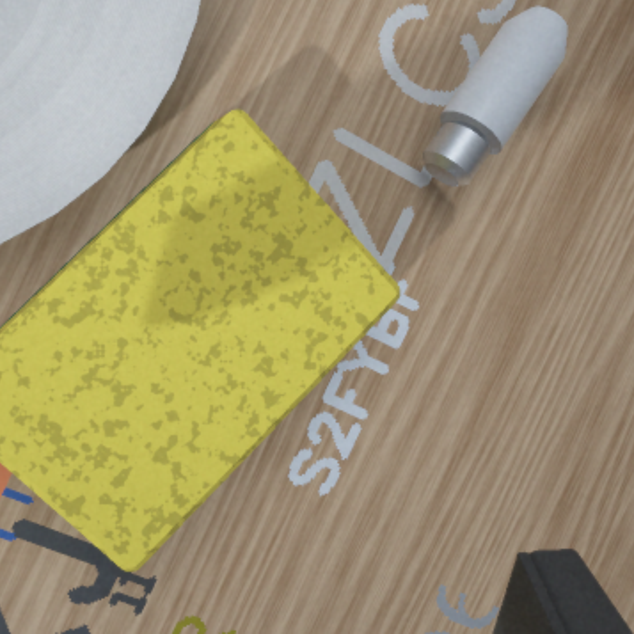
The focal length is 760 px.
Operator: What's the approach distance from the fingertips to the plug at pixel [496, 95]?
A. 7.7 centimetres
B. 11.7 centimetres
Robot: B
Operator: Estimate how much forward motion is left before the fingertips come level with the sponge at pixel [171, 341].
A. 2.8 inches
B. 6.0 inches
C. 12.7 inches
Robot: A
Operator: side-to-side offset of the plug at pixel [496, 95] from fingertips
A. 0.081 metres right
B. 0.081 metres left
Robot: A
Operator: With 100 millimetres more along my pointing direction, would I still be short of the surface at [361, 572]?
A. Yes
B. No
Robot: B
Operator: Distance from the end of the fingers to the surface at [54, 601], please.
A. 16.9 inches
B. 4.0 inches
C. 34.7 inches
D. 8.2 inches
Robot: B
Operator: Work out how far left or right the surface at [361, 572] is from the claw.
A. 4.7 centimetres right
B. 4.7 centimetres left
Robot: A
